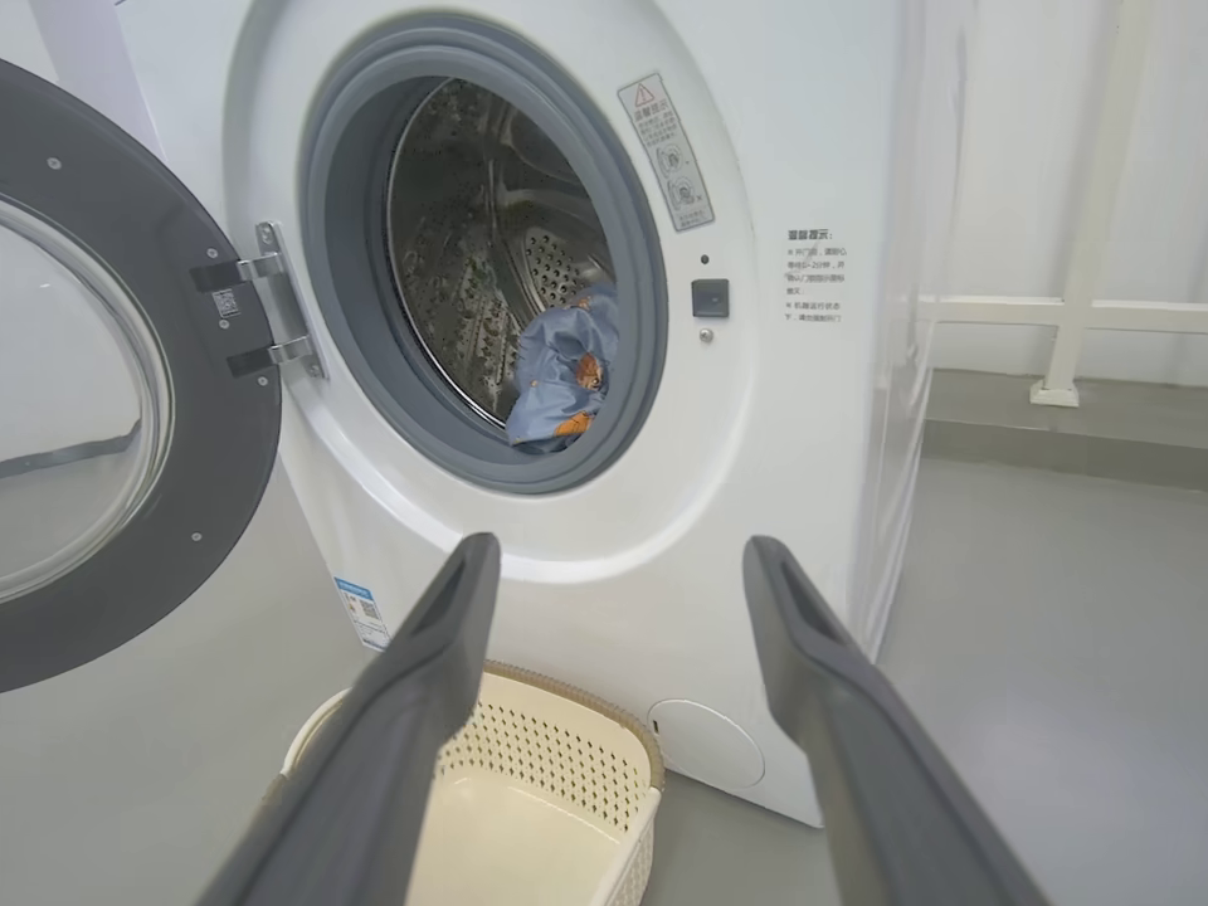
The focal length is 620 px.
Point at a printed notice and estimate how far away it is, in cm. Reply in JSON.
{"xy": [646, 98], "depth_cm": 32.7}
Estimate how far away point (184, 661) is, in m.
0.865
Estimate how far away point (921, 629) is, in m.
0.741
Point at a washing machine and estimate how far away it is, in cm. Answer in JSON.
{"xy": [220, 303], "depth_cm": 50.9}
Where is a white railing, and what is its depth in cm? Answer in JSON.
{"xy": [1076, 312], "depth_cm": 98.4}
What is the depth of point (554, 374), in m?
0.546
